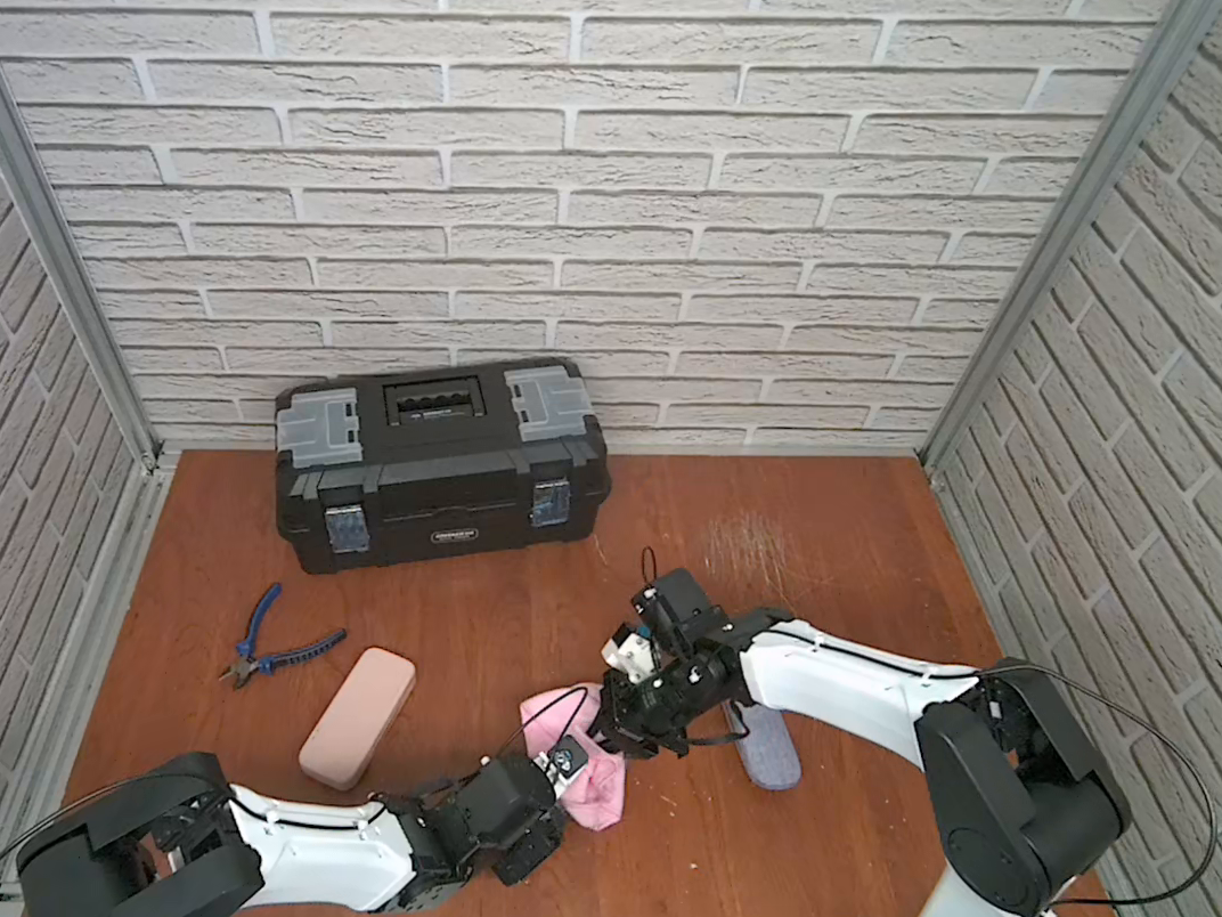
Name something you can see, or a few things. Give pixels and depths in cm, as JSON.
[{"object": "pink eyeglass case", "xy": [348, 741], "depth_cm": 91.8}, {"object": "black plastic toolbox", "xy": [384, 464], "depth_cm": 97.2}, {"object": "blue handled pliers", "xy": [247, 662], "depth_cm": 98.5}]
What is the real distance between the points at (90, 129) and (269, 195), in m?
0.195
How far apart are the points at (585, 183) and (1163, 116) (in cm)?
59.4
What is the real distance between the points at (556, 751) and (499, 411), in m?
0.446
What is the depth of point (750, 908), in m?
0.832
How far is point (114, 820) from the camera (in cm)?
47.1
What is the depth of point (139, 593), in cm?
106.6
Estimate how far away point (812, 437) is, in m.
1.265
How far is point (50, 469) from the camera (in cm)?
100.6
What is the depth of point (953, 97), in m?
0.879
